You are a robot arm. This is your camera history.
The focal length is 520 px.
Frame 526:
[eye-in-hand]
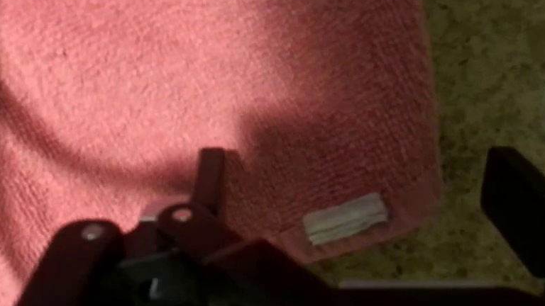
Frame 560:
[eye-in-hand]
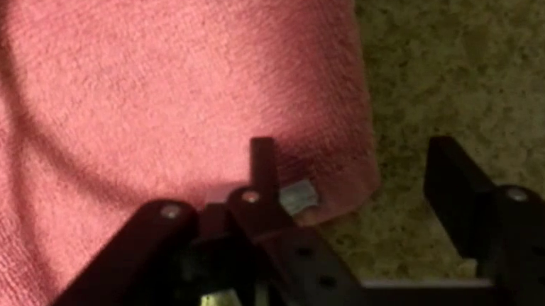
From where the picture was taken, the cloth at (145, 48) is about 16.9 cm away.
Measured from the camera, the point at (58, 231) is 18.1 cm away.
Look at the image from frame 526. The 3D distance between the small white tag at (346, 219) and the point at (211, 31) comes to 7.3 cm.
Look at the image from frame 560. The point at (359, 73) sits 16.4 cm from the camera.
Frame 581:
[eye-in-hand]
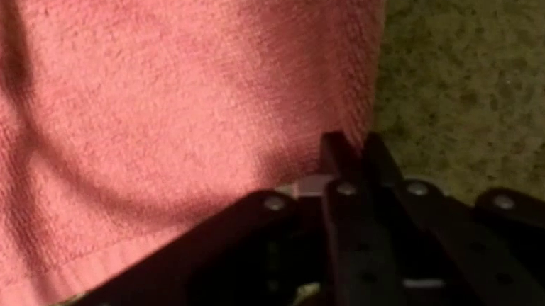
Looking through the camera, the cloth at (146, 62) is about 17.6 cm away.
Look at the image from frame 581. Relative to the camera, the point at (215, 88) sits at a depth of 17.6 cm.
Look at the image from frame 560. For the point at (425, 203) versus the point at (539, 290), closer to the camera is the point at (539, 290).
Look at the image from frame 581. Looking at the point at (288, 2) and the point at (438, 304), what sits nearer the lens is the point at (438, 304).
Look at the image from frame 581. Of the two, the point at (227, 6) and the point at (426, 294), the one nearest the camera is the point at (426, 294).
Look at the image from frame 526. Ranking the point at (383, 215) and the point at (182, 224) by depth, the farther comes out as the point at (383, 215).
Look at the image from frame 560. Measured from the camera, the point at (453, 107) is 17.9 cm away.
